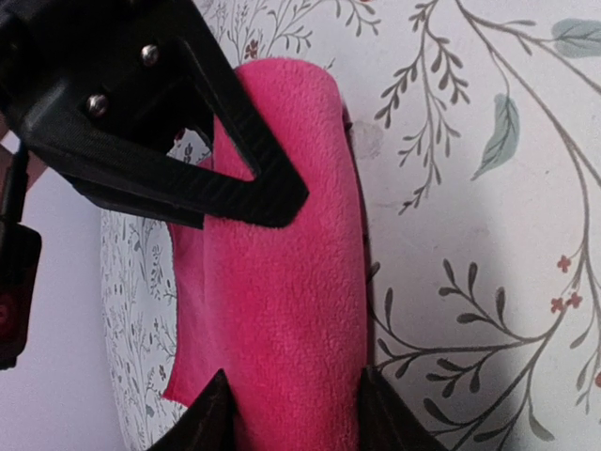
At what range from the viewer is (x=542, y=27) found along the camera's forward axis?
67mm

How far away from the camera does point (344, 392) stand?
8.2 centimetres

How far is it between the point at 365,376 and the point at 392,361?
20 mm

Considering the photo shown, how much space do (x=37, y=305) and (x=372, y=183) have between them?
61.2 cm

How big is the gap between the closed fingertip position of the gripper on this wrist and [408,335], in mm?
39

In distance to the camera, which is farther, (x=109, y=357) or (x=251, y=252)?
(x=109, y=357)

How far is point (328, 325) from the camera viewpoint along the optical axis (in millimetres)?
86

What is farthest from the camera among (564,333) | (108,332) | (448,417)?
(108,332)

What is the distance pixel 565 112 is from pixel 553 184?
2.1cm

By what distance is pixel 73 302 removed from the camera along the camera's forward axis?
0.482 m

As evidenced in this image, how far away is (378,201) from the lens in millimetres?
111

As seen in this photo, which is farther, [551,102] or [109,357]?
[109,357]

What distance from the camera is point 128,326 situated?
350 millimetres

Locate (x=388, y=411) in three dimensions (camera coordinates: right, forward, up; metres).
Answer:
(0.022, 0.066, -0.046)

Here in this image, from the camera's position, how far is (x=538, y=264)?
0.070 metres

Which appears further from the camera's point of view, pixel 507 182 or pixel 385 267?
pixel 385 267

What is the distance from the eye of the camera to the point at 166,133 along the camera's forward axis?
11.6 centimetres

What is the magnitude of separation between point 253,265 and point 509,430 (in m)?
0.092

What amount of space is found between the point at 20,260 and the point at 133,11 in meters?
0.092

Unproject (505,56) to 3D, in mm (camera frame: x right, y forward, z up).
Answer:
(65, 77, 51)

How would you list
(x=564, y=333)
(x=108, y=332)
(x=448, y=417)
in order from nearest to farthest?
(x=564, y=333), (x=448, y=417), (x=108, y=332)

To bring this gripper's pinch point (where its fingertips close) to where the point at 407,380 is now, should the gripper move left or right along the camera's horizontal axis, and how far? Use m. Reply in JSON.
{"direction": "right", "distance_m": 0.036}

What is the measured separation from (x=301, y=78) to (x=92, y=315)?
23.58 inches

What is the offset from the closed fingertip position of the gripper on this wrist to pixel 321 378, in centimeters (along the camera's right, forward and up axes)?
(0.6, -1.2, 0.8)

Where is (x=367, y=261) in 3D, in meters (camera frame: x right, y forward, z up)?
(0.025, 0.112, -0.015)

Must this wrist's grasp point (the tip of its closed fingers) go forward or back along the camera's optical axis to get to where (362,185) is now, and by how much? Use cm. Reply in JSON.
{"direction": "forward", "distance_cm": 2.3}

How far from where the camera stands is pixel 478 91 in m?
0.085
